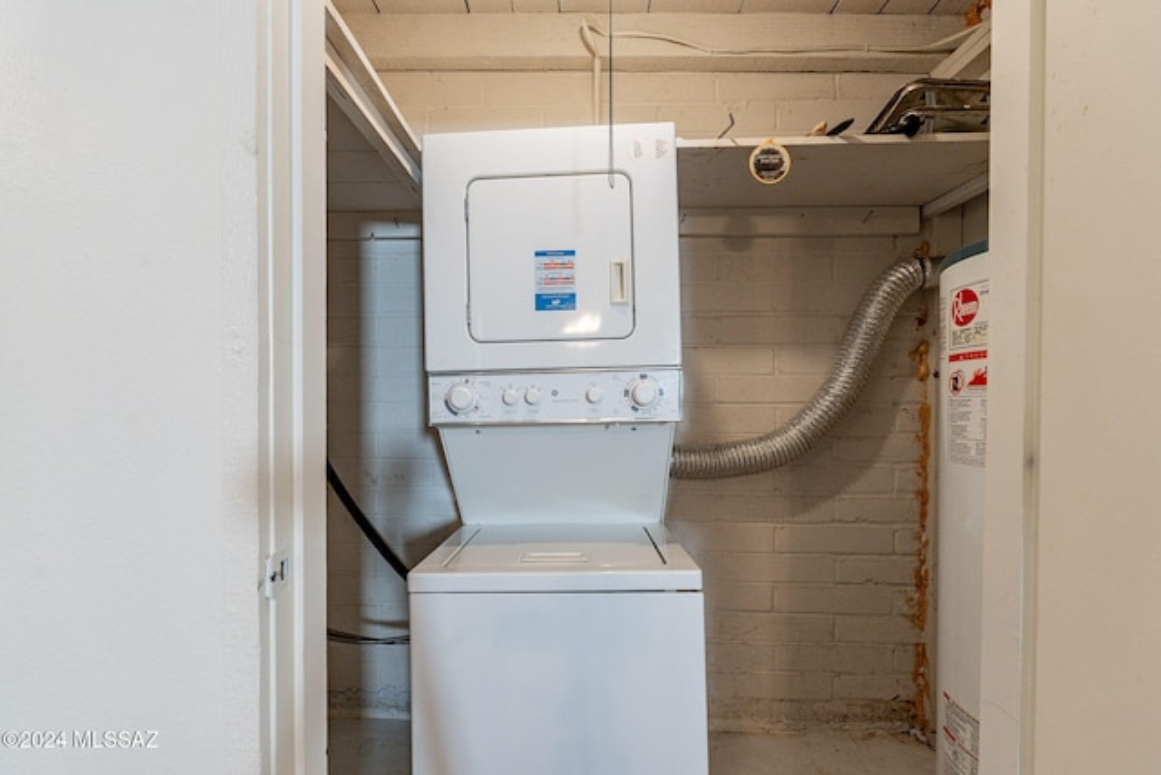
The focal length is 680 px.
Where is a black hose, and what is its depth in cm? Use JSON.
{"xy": [363, 521], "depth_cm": 208.9}
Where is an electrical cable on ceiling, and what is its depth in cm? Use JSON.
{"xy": [806, 49], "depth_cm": 201.3}
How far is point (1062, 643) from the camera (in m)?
0.791
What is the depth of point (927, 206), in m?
2.022
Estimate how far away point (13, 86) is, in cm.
88.2
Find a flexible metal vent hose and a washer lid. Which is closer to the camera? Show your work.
Flexible metal vent hose: pixel (826, 394), depth ≈ 198.3 cm
Washer lid: pixel (557, 561), depth ≈ 146.7 cm
Compare the depths: 146.7 < 198.3
Closer to the camera: washer lid
